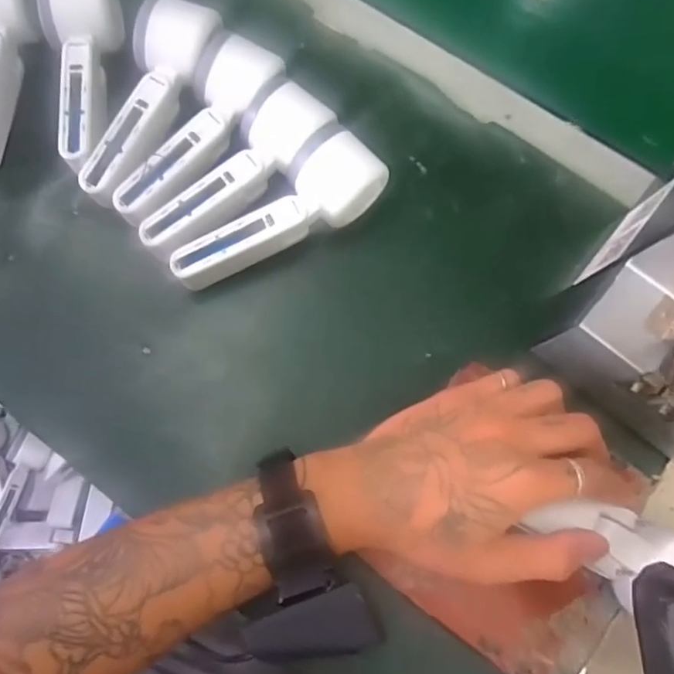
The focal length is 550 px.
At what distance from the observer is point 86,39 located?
0.392 metres

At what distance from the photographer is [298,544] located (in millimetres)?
296

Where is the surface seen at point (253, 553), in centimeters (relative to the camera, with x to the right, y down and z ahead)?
(-4.5, 11.4, 29.4)

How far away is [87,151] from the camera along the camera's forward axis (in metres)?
0.377

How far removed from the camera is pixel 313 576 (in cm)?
30.0

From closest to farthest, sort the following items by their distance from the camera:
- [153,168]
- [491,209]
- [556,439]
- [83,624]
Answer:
[83,624] < [556,439] < [153,168] < [491,209]

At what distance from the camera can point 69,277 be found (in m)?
0.400

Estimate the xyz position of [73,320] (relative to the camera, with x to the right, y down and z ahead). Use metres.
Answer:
(-0.193, -0.012, 0.388)

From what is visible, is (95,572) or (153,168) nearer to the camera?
(95,572)

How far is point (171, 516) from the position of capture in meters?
0.310

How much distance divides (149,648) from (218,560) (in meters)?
0.058

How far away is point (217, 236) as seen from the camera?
0.370 metres

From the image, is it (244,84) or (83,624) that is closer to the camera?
(83,624)

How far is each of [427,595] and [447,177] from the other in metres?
0.295

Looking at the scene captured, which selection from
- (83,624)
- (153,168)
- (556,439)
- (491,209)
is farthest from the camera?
(491,209)

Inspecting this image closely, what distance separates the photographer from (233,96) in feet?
1.299

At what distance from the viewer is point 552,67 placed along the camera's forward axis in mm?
561

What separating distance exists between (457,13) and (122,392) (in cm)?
53.0

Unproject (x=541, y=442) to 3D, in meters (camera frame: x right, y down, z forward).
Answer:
(0.108, 0.055, 0.309)

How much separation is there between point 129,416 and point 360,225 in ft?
0.730

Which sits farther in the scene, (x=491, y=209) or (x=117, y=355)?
(x=491, y=209)

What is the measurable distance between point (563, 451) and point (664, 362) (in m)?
0.086

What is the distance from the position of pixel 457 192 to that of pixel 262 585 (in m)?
0.309
